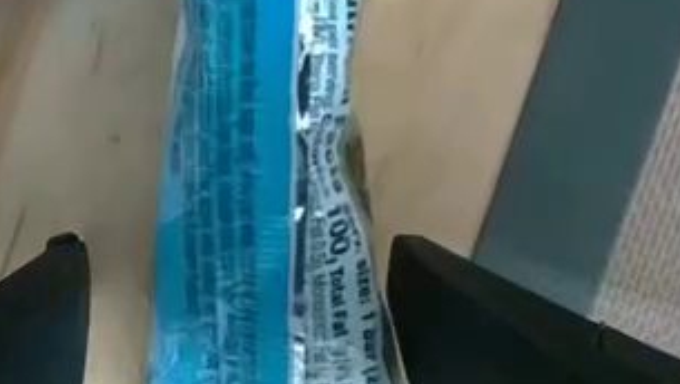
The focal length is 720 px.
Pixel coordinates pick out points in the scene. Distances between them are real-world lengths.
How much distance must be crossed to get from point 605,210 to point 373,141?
4.4 centimetres

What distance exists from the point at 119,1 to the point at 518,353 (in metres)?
0.070

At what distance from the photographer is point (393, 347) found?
0.108m

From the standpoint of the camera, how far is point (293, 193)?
0.091 metres

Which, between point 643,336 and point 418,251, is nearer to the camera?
point 418,251

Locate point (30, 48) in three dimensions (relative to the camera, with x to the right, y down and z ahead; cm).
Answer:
(-4.4, -2.1, 9.8)

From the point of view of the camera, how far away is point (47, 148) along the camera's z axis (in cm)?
10.1

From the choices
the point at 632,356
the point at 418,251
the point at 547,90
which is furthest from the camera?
the point at 547,90

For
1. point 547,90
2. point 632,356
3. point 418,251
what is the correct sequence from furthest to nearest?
1. point 547,90
2. point 418,251
3. point 632,356

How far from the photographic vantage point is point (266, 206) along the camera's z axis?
0.298ft

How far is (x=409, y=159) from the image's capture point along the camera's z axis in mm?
122

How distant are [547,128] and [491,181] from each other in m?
0.013

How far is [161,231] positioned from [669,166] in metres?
0.090

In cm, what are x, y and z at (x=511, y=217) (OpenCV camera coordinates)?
(2.7, 0.4, 13.0)

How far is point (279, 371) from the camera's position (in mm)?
95

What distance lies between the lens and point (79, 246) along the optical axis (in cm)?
9.6

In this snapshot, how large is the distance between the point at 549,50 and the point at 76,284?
3.32 inches

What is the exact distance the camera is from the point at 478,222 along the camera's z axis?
12.8cm

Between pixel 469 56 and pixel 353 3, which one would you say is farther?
pixel 469 56

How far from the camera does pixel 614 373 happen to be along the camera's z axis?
0.074 m

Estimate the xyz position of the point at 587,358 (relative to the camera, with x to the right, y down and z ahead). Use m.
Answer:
(0.023, 0.016, 0.077)

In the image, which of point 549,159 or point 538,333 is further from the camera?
point 549,159

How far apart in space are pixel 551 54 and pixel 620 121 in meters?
0.018
